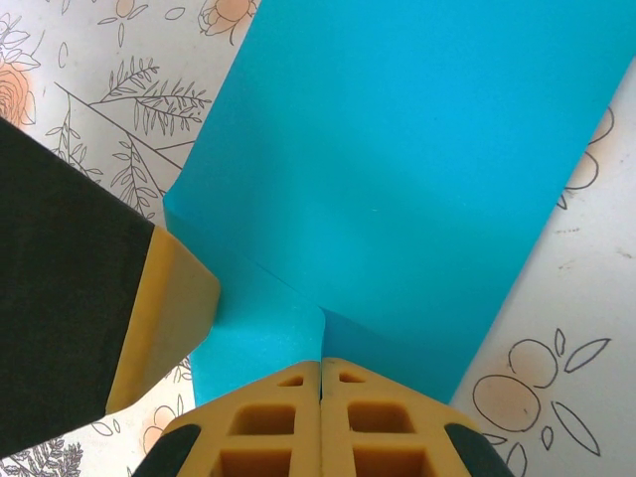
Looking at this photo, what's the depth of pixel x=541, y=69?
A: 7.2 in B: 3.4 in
B: 3.4 in
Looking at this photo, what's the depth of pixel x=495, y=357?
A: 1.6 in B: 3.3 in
B: 3.3 in
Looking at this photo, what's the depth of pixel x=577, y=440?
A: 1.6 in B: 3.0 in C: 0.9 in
B: 3.0 in
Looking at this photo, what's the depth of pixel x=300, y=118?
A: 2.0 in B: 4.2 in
B: 4.2 in
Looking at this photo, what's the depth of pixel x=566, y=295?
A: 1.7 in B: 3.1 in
B: 3.1 in
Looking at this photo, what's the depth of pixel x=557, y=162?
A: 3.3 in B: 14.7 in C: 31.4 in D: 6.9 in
A: 3.3 in
